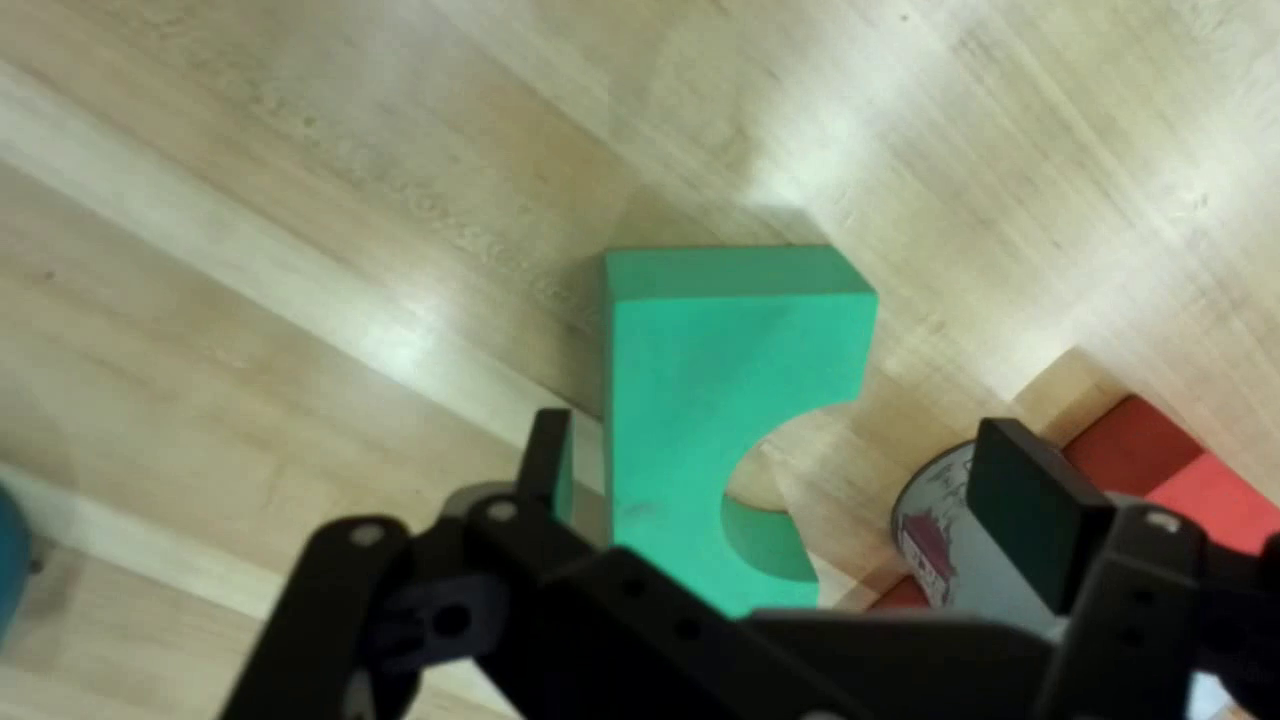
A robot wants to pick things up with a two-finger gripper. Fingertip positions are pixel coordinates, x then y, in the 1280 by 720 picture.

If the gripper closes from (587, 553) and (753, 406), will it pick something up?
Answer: No

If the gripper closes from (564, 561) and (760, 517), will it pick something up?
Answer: No

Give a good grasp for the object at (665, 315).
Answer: [[548, 476], [764, 451]]

